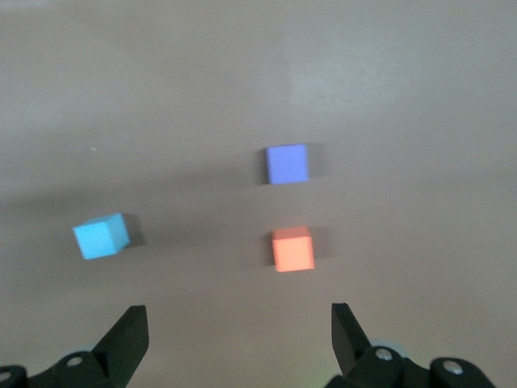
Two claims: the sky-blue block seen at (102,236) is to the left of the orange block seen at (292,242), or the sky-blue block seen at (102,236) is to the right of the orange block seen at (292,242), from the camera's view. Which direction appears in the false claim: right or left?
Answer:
right
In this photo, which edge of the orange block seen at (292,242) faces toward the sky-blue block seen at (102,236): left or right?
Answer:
left
